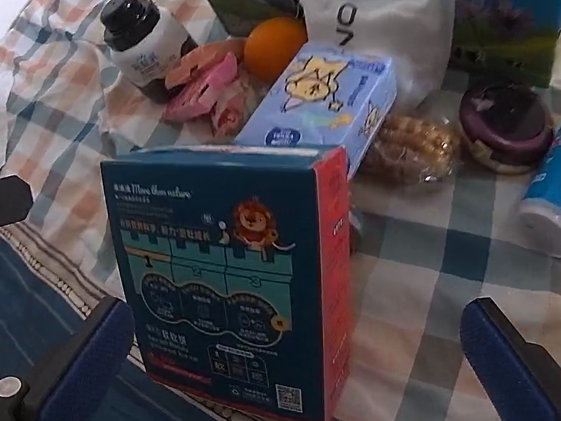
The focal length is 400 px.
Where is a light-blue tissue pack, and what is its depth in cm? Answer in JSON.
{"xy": [325, 106], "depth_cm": 24.4}
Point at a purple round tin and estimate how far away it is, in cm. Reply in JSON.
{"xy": [505, 127], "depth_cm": 24.7}
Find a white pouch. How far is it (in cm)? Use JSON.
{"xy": [378, 28], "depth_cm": 25.1}
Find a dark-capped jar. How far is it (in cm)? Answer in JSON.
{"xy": [144, 44], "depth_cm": 35.6}
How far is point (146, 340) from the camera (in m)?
0.232
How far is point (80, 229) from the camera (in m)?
0.380
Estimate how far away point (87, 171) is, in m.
0.411
